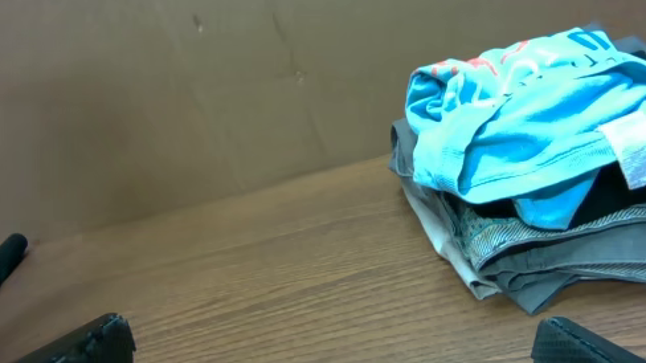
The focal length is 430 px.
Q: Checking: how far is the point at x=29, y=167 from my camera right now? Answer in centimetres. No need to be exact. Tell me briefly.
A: About 69 centimeters from the camera.
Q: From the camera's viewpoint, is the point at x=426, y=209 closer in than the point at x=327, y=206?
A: Yes.
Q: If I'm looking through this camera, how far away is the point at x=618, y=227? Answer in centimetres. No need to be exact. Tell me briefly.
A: Around 29 centimeters.
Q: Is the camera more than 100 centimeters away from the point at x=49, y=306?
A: No.
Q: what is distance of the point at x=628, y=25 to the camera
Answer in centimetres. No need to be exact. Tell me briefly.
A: 54 centimeters from the camera.
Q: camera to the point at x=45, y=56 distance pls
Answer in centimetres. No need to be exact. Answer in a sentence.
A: It's roughly 60 centimeters from the lens.
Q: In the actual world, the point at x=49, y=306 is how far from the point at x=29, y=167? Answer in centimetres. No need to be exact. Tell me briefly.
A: Roughly 26 centimeters.
